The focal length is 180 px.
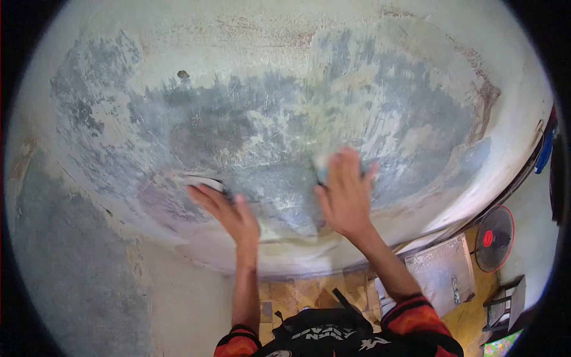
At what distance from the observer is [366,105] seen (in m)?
0.203

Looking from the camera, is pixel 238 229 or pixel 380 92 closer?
pixel 380 92

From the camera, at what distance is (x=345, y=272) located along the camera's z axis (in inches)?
53.22

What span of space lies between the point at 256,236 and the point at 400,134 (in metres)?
0.326

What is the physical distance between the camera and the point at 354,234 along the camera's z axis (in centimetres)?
31.6

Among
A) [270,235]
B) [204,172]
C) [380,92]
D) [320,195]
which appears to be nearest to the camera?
[380,92]

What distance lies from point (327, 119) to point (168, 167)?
0.273m

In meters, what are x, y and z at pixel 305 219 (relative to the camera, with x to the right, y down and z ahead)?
(0.053, 0.106, 0.475)

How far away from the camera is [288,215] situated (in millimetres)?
446

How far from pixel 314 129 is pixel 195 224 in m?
0.425

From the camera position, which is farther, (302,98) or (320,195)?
(320,195)

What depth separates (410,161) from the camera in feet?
0.982

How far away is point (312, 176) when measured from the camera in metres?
0.322

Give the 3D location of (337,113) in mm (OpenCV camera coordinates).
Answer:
(65, -84, 214)

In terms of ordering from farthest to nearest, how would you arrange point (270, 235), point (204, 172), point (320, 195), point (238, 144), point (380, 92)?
point (270, 235)
point (320, 195)
point (204, 172)
point (238, 144)
point (380, 92)

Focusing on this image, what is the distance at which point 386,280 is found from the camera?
30.6 cm

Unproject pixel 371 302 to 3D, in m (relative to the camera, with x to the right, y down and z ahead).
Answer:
(0.753, 1.077, 1.200)

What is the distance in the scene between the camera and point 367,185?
12.26 inches

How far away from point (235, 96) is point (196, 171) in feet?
0.535

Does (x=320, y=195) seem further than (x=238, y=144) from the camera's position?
Yes

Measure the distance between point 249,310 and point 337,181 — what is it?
0.350m

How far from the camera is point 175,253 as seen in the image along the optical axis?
755 millimetres

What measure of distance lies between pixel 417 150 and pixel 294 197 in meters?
0.266
